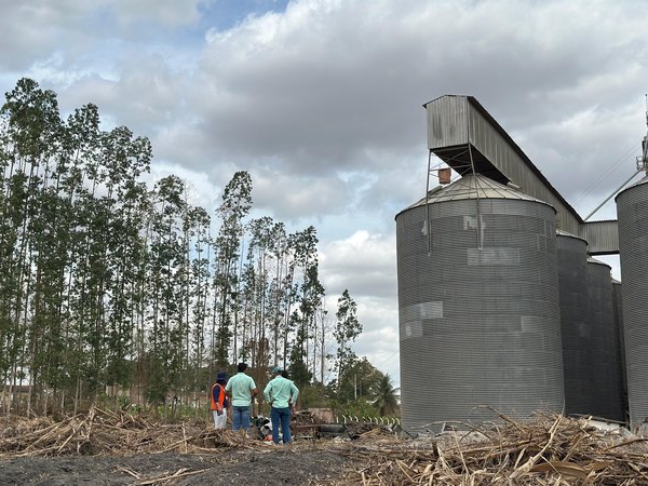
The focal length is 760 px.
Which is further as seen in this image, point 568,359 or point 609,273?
point 609,273

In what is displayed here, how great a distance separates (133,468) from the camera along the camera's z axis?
1045 centimetres

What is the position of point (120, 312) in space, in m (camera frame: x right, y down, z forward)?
(-10.20, 3.49, 38.19)

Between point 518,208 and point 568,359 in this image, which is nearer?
point 518,208

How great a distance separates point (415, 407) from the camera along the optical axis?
84.8 feet

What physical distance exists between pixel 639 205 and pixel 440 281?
6.81 meters

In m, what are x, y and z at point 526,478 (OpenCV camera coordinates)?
(1.70, 1.98, 6.44)

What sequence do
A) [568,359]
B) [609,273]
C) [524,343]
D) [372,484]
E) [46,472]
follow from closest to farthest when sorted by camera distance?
1. [372,484]
2. [46,472]
3. [524,343]
4. [568,359]
5. [609,273]

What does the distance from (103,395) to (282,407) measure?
79.3 ft

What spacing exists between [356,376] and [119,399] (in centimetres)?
2193

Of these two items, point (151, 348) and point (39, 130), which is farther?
point (151, 348)

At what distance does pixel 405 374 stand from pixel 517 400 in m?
3.96

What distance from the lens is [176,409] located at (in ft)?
145

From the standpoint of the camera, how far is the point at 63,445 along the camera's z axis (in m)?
13.4

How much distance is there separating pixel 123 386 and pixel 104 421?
22.9 meters

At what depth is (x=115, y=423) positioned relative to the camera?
53.3 ft

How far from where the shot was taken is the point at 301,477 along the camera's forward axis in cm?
966

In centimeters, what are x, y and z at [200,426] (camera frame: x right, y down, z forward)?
(-299, 442, 1842)

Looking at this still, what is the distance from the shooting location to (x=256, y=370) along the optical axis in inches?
1960

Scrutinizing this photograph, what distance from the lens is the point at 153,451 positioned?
45.0 feet

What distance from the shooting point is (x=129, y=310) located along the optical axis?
38601 mm

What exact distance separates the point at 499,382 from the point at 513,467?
18340 mm

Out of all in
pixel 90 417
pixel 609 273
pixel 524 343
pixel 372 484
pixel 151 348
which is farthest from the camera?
pixel 151 348
